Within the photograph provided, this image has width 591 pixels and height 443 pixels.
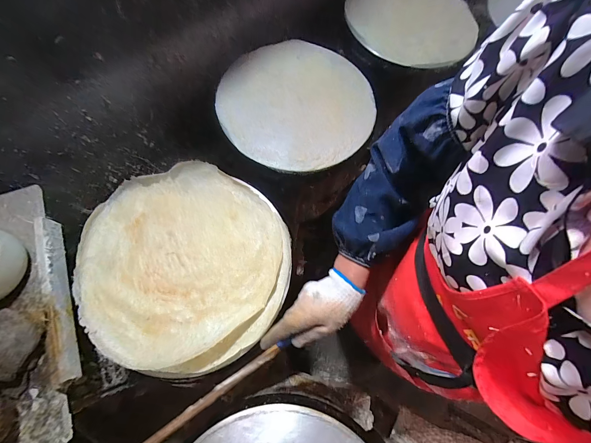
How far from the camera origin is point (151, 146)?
876mm

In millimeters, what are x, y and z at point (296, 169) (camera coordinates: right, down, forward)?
(2, -118, 618)

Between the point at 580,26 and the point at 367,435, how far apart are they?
0.547 m

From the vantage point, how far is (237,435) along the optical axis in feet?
1.408

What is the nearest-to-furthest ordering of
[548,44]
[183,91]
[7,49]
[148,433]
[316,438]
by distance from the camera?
1. [548,44]
2. [316,438]
3. [7,49]
4. [183,91]
5. [148,433]

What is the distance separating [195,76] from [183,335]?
0.715 m

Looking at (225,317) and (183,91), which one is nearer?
(225,317)

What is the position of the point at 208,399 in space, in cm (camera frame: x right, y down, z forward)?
(-12.9, 26.3, 39.9)

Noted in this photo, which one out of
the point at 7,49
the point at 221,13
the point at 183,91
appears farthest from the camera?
the point at 183,91

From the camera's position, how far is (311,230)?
4.694 ft

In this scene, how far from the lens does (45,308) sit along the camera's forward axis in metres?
0.491

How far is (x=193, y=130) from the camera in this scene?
937 millimetres

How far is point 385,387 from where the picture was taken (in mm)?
1200

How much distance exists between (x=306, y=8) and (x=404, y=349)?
3.539ft

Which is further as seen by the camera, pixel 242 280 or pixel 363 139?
pixel 363 139

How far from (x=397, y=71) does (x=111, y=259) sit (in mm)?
824

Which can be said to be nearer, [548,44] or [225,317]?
[548,44]

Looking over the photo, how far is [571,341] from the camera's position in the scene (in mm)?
202

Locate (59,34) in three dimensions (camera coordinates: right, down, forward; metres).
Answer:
(-0.448, -0.355, 0.513)

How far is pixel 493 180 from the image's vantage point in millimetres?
225

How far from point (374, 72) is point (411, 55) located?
0.602 feet

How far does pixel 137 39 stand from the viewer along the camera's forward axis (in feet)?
2.007

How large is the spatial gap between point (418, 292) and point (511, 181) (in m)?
0.228
